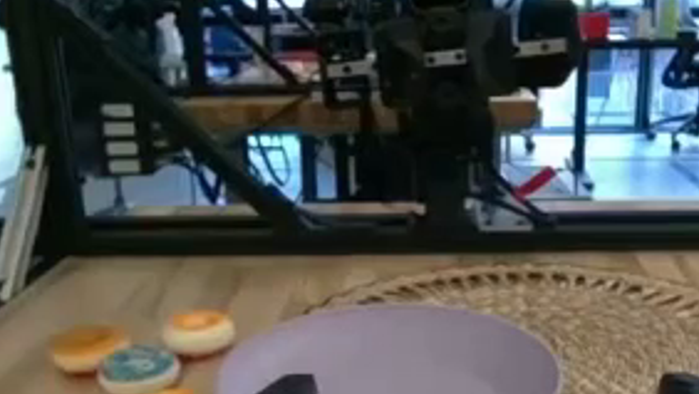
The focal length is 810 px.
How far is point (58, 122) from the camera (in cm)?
72.3
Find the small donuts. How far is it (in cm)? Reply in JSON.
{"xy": [137, 365], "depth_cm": 51.4}
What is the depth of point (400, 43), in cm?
54.2
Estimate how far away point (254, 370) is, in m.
0.501
